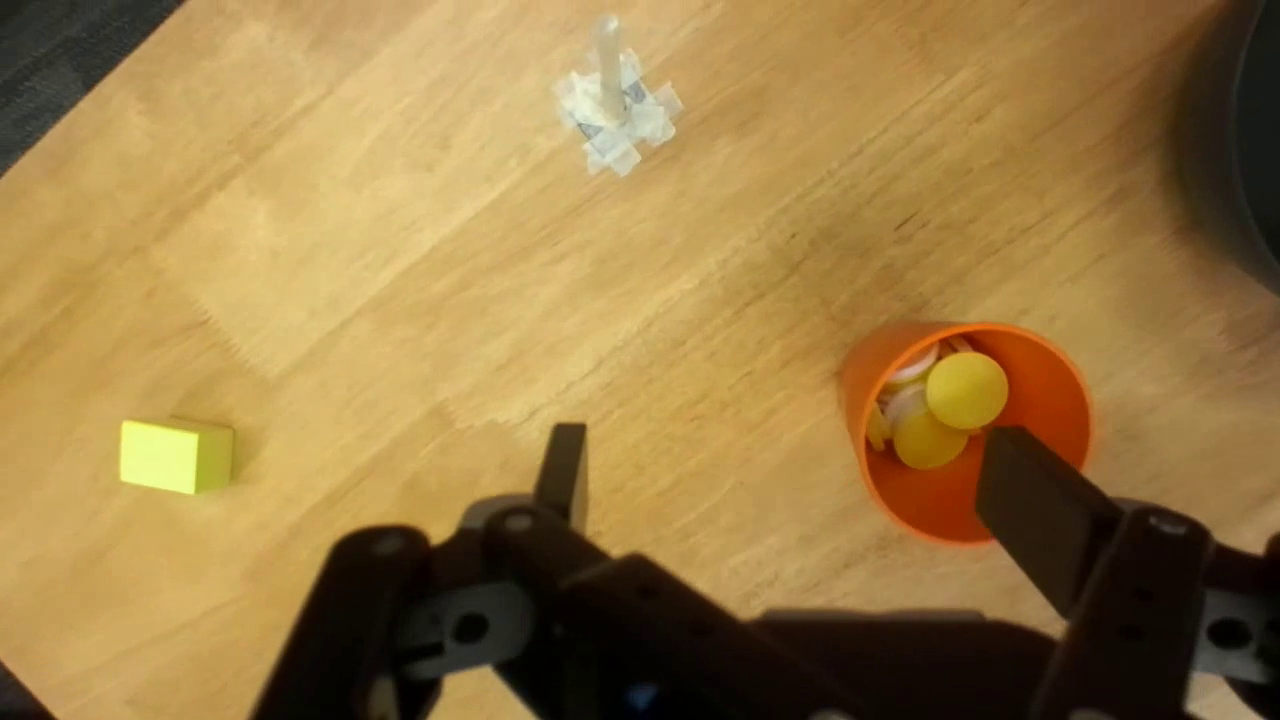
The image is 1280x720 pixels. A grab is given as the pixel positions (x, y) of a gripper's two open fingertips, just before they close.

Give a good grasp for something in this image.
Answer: [[118, 423], [265, 464]]

